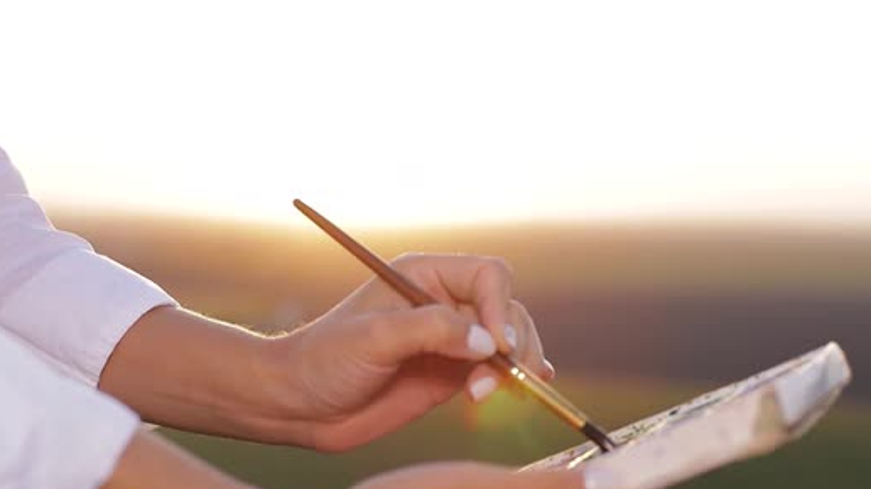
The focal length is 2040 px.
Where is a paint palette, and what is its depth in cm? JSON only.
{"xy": [703, 435], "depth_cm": 76.2}
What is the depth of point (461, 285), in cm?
100.2
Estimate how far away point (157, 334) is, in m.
1.020
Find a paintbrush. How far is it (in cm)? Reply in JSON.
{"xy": [493, 361], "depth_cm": 94.4}
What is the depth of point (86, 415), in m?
0.748
